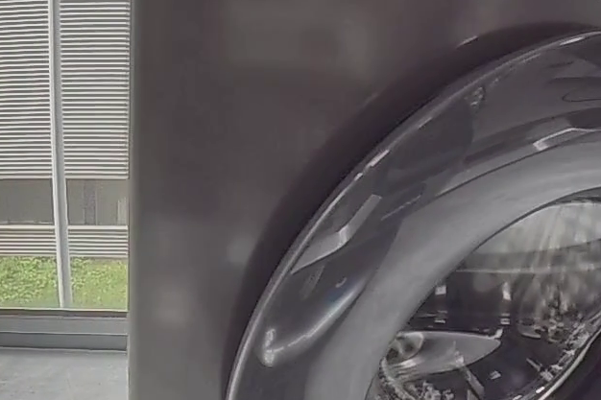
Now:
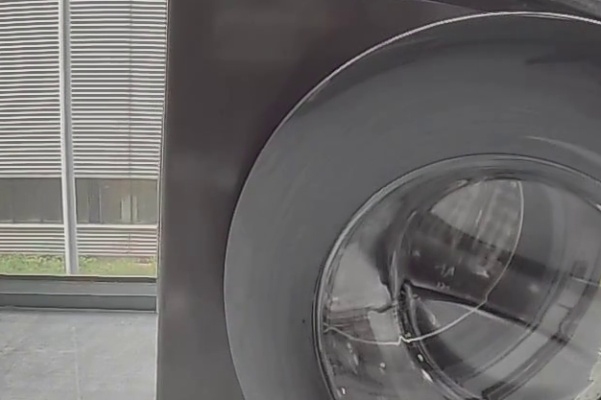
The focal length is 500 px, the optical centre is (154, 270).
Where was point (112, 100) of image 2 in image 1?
[93, 109]
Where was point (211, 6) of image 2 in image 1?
out of view
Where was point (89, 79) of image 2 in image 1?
[66, 84]
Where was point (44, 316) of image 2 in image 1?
[18, 357]
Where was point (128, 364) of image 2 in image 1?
out of view
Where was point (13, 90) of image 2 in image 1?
out of view
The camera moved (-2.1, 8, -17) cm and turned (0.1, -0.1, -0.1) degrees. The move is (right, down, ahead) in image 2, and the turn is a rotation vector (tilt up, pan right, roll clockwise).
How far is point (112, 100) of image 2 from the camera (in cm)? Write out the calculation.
In image 1: (93, 109)
Lens distortion: small
Corrected for the turn = (93, 109) rotated by (-0.1, 0.1, 0.1) degrees = (94, 110)
Disparity in x = 94 - 112 = -18 px
Pixels from centre = 94 - 154 = -60 px
Depth = (focal length * move right - pixels from centre * move ahead) / disparity = (500 * (-2.1) - (-60) * (-17)) / (-18) = (-1050 - 1020) / (-18) = -2070 / (-18) = 115.0 cm
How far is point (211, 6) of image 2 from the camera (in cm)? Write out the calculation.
In image 1: out of view, so can't triangulate
Depth ≈ 37.7 cm
